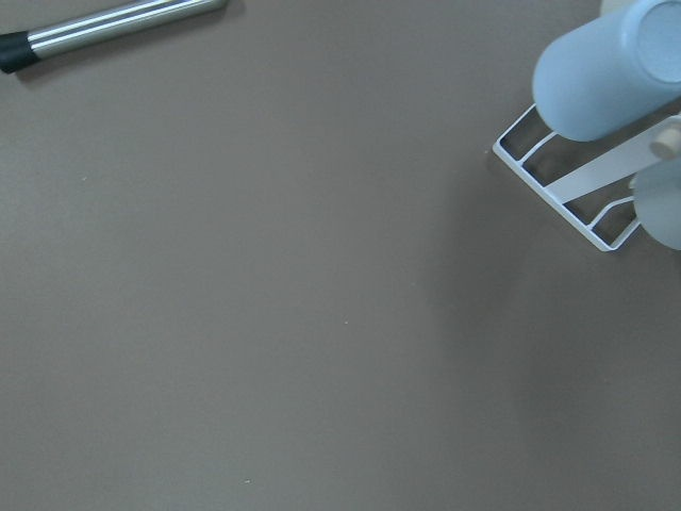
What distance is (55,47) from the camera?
0.432 m

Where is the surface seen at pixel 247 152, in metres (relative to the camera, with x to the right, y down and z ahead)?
(-0.081, -0.091, 0.429)

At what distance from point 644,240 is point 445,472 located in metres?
0.254

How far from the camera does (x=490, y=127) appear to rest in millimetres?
426

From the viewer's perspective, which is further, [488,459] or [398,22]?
[398,22]

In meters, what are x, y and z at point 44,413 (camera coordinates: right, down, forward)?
(-0.249, 0.130, 0.414)

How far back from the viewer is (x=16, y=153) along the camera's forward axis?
0.434m

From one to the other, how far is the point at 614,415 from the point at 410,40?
14.15 inches

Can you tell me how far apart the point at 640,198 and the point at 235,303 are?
0.314 meters

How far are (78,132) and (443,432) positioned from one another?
1.327ft

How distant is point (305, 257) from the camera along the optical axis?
420 millimetres

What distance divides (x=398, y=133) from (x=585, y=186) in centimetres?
15.5

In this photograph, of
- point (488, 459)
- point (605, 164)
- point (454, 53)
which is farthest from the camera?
point (454, 53)

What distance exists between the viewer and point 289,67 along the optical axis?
43.4 cm

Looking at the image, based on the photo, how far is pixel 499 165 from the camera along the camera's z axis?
42.3 cm

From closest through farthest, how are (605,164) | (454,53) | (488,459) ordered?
(605,164), (488,459), (454,53)

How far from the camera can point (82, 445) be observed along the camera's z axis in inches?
16.16

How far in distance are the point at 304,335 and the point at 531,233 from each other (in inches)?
8.23

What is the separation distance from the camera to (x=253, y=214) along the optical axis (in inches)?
16.69

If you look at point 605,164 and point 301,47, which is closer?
point 605,164

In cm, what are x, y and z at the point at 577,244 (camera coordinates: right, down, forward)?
(19.8, -1.2, 41.6)

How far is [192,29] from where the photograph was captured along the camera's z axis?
43.9cm

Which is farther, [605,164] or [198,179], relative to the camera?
[198,179]
